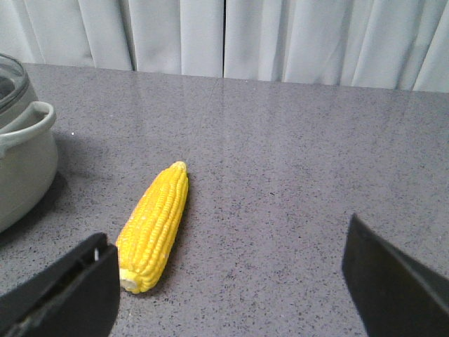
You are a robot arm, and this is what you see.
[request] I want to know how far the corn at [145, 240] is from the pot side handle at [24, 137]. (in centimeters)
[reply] Approximately 14.8 cm
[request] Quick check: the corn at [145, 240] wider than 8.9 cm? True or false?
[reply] False
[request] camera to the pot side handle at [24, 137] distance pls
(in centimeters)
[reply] Approximately 32.3 cm
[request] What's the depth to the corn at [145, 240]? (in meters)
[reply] Approximately 0.317 m
